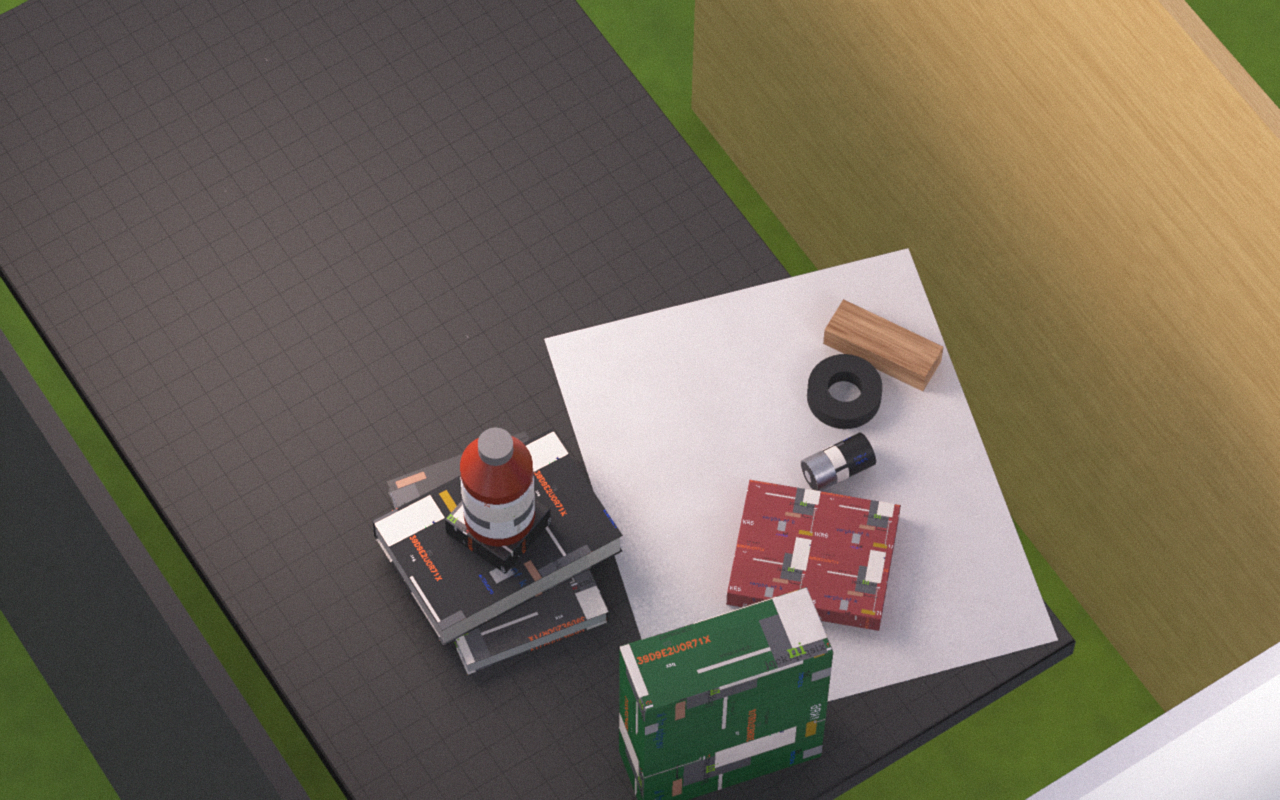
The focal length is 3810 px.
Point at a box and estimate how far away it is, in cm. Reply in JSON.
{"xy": [815, 551], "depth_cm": 340.0}
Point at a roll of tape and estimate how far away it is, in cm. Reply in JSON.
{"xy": [844, 373], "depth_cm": 349.9}
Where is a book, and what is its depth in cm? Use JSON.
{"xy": [474, 583], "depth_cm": 335.0}
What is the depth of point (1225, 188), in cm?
350.6
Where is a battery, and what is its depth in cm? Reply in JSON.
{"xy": [838, 462], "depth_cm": 343.5}
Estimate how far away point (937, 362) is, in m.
3.51
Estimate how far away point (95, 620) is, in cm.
366.4
